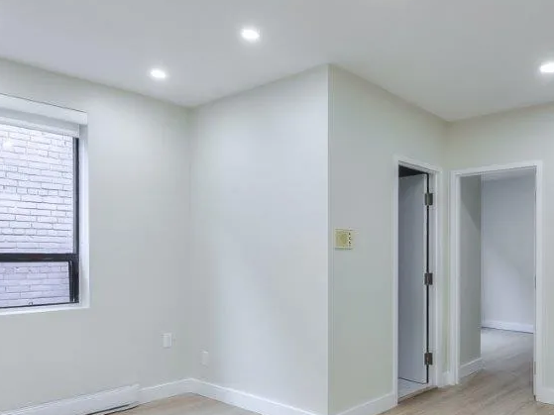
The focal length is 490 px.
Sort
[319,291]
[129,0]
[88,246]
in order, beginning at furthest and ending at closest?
[88,246], [319,291], [129,0]

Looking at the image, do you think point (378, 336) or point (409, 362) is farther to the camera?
point (409, 362)

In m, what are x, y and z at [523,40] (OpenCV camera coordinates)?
(1.59, -1.08, 2.99)

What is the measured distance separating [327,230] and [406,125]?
1.43m

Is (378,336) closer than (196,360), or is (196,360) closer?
(378,336)

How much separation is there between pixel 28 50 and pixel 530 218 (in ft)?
23.2

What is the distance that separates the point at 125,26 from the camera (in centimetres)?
326

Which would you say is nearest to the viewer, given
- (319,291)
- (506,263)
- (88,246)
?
(319,291)

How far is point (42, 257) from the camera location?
13.5 feet

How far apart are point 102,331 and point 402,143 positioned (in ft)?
9.87

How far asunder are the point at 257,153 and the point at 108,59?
49.9 inches

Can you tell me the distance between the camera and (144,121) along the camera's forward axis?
15.3 feet

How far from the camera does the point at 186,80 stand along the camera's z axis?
13.8 ft

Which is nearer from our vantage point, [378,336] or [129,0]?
[129,0]

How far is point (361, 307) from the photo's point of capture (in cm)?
377

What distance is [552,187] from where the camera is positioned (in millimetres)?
4019

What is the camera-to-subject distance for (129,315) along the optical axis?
4.41 m

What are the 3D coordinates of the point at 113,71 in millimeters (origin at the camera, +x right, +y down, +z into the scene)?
(-1241, -1051, 4107)

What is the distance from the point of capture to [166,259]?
4.70 m

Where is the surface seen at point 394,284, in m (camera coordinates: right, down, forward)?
(1.02, 0.67, 4.06)

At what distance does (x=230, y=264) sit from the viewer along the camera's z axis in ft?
14.4

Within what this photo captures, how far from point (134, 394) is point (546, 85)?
4.30 m

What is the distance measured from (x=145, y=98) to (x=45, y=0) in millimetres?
1687
